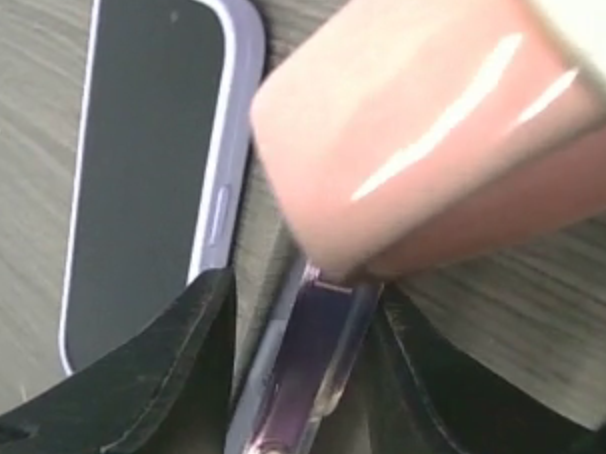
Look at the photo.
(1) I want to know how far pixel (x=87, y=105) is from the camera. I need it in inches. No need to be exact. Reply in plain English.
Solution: Along the camera's viewing axis, pixel (x=87, y=105) is 10 in out.
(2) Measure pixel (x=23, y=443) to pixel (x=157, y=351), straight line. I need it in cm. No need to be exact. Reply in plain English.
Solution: Pixel (x=23, y=443) and pixel (x=157, y=351) are 3 cm apart.
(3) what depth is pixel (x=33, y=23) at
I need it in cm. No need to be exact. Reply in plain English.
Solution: From the viewpoint of this photo, pixel (x=33, y=23) is 30 cm away.
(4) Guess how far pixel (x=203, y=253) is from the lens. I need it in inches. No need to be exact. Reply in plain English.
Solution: In camera coordinates, pixel (x=203, y=253) has a depth of 8 in.
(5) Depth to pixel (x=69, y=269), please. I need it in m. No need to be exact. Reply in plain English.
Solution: The distance from the camera to pixel (x=69, y=269) is 0.28 m.
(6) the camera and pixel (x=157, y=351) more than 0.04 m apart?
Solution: Yes
